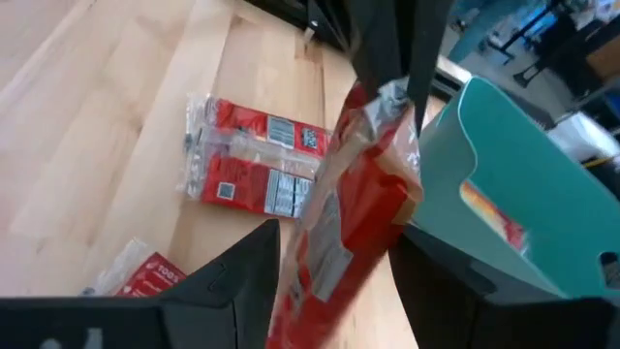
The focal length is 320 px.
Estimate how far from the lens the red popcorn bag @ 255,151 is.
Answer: 287 millimeters
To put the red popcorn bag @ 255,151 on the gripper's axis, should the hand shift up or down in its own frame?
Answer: down
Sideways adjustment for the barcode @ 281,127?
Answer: left 39 millimeters
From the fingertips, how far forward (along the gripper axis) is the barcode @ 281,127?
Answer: 216 millimeters
